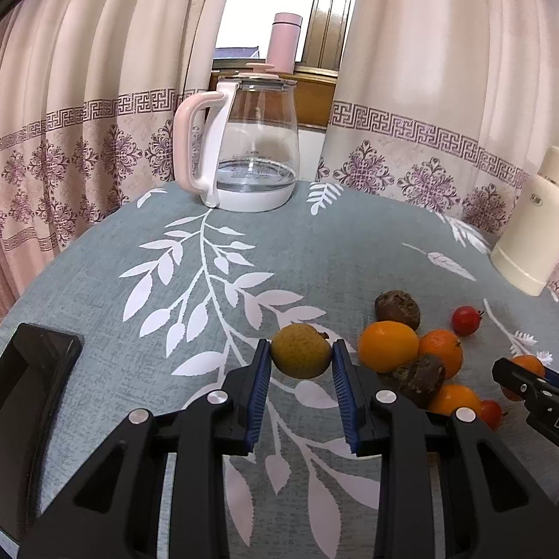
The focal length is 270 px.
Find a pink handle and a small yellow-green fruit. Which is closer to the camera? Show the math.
Pink handle: pixel (203, 99), depth ≈ 23.2 cm
Small yellow-green fruit: pixel (301, 352), depth ≈ 11.3 cm
Comparison: 11.3 < 23.2
Closer to the camera: small yellow-green fruit
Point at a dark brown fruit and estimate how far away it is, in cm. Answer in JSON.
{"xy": [396, 305], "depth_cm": 20.9}
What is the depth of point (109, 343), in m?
0.149
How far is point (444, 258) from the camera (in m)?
0.329
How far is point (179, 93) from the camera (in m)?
0.410
